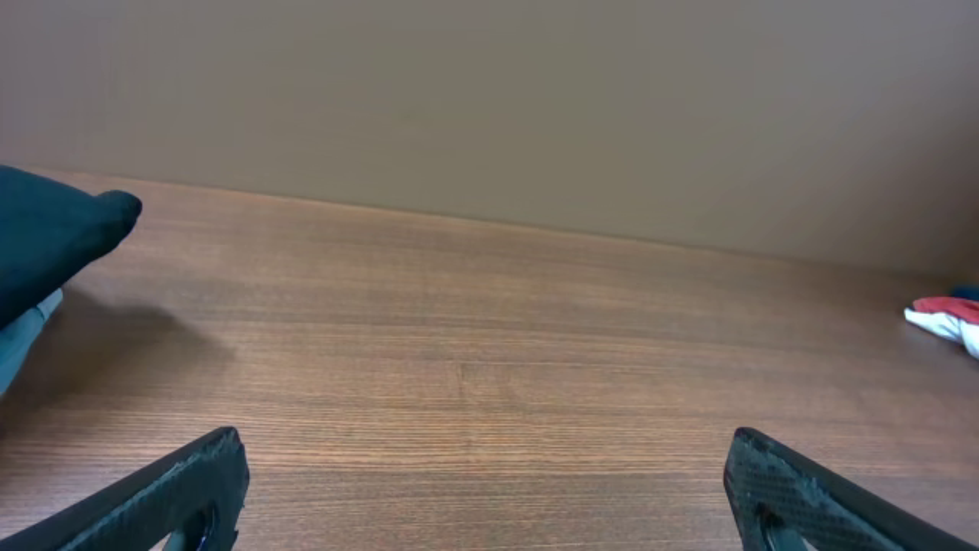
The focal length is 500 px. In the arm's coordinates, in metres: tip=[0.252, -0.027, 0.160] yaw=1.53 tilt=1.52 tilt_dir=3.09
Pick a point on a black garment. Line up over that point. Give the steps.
Black garment: at (63, 227)
Spot straight below the gripper: below the picture
Error right in the picture ≈ -0.216 m
Error up in the picture ≈ 0.172 m
Picture right, in the arm's axes = (cos(yaw), sin(yaw)) = (cos(1.53), sin(1.53)) = (0.041, 0.999)
Picture up, in the arm's axes = (-sin(yaw), cos(yaw)) = (-0.999, 0.041)
Move = error right × picture right + error up × picture up = -0.216 × (0.041, 0.999) + 0.172 × (-0.999, 0.041) = (-0.181, -0.209) m
Goal = tip + move = (0.252, -0.027) + (-0.181, -0.209) = (0.071, -0.236) m
Distance to move = √((-0.181)² + (-0.209)²) = 0.276 m
Lined up already (within 0.02 m)? 0.276 ≥ 0.02, so no
